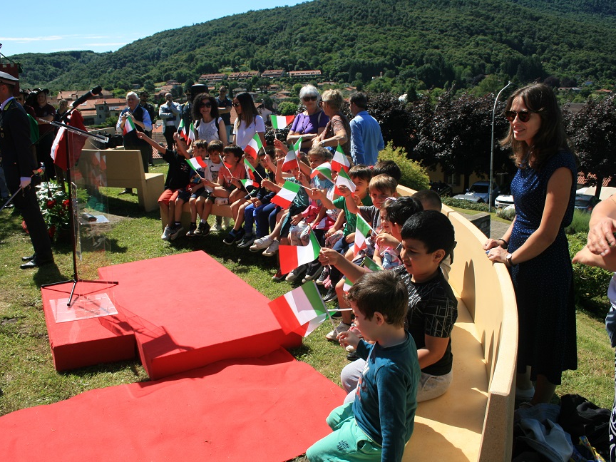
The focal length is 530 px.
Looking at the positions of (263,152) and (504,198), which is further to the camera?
(504,198)

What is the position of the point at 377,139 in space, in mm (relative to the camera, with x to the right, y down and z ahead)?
(890, -1172, 6821)

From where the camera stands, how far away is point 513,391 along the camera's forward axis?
6.52 feet

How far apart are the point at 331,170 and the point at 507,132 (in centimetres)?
253

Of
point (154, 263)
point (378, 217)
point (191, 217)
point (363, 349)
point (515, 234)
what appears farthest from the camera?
point (191, 217)

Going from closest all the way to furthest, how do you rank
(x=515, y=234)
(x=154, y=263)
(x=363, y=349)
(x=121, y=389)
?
1. (x=363, y=349)
2. (x=515, y=234)
3. (x=121, y=389)
4. (x=154, y=263)

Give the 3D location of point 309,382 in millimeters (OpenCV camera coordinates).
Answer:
(14, 1100, 3883)

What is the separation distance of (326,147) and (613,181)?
38983 mm

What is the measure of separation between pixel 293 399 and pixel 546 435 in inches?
64.5

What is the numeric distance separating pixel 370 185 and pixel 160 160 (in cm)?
1624

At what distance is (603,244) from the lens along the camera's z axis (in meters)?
2.16

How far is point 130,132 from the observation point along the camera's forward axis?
11.4 metres

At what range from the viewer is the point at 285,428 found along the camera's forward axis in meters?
3.34

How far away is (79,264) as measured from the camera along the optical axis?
5.16 meters

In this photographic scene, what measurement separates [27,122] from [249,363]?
3992 millimetres

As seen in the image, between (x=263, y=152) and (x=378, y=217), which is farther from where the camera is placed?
(x=263, y=152)

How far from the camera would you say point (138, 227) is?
8824 millimetres

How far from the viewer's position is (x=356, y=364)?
123 inches

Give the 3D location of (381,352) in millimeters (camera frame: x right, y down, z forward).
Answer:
(318, 529, 2321)

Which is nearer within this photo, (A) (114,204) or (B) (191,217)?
(B) (191,217)

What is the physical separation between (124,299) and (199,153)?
10.3ft

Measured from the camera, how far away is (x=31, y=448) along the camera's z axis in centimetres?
324

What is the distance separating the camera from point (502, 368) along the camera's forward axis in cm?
196
